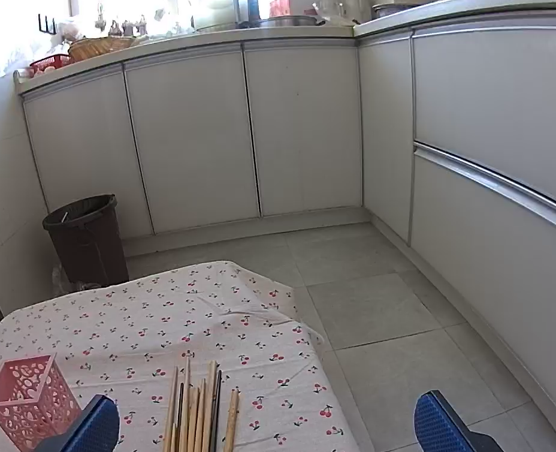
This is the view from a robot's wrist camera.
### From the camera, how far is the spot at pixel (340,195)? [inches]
I'd estimate 56 in.

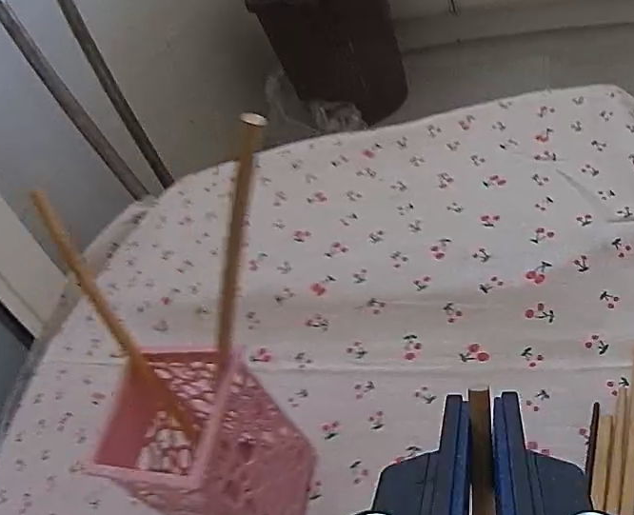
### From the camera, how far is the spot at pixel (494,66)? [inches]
I'd estimate 43 in.

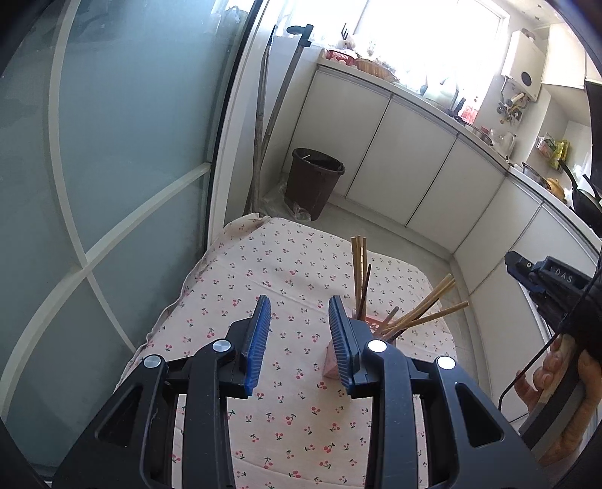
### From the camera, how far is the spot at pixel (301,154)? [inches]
I'd estimate 43 in.

